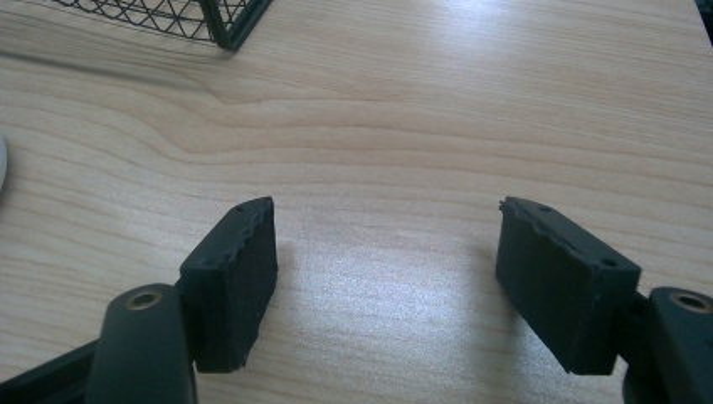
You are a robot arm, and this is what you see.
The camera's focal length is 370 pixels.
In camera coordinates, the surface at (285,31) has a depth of 6.6 inches.
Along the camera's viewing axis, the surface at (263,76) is 6.0 inches out.
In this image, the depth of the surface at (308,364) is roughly 4.0 inches.
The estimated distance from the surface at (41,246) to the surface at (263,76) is 3.8 inches.
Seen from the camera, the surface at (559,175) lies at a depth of 5.2 inches.
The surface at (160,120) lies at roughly 5.6 inches from the camera.
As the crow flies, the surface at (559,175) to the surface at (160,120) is 5.9 inches.
